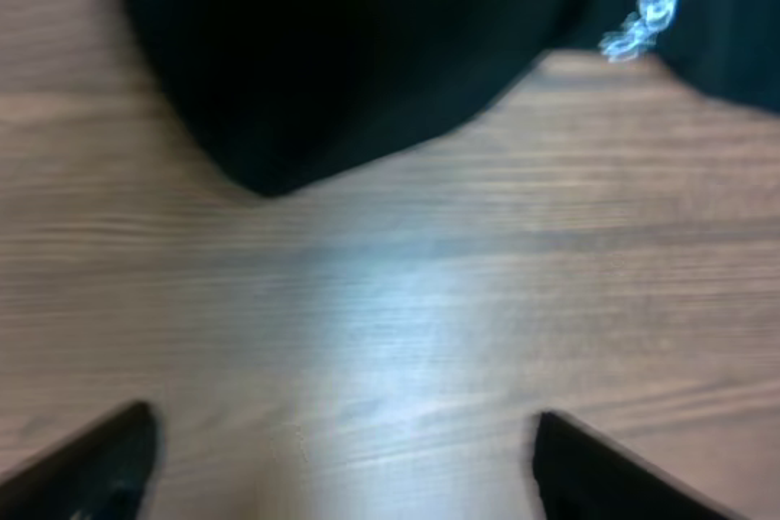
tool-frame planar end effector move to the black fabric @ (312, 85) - left: 12 mm, then up: 55 mm
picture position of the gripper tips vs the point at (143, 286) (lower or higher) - lower
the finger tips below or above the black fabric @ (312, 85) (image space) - below
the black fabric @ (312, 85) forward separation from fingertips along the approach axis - 103 mm
